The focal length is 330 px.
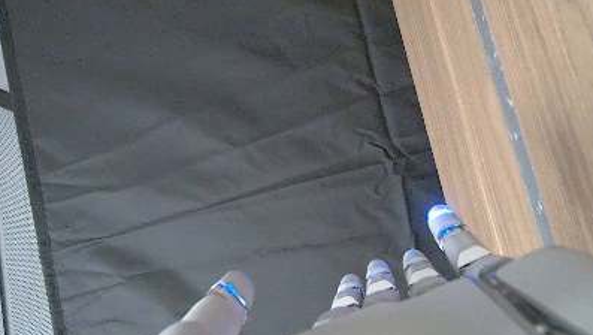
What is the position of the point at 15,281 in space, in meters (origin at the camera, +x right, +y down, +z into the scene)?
(-1.064, 0.403, 1.241)

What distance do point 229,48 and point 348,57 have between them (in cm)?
22.8

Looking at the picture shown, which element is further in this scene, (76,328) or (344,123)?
(76,328)

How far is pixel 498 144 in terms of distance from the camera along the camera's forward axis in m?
0.285

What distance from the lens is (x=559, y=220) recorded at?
0.214 metres

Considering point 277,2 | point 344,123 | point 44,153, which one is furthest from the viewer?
point 44,153

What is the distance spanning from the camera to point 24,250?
1.301 m

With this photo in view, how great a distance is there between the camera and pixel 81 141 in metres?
0.724

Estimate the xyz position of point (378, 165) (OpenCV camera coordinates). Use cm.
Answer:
(14.1, -0.1, 56.8)

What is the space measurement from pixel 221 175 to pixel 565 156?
53.2cm

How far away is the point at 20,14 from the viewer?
81.3 cm

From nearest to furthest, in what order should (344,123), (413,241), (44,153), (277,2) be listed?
(413,241)
(344,123)
(277,2)
(44,153)

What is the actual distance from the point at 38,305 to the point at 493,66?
5.194 ft

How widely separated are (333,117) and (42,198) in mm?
643

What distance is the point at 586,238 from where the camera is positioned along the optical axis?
189 mm

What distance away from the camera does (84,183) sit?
0.708 metres

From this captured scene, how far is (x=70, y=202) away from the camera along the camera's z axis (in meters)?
0.710

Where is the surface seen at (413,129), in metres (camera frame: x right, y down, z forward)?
(0.196, -0.055, 0.564)

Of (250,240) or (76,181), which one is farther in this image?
(76,181)

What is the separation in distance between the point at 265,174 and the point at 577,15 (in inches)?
19.31

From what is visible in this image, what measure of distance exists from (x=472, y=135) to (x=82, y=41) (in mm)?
782

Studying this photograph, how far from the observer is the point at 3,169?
1.371 m

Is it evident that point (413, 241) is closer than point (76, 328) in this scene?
Yes
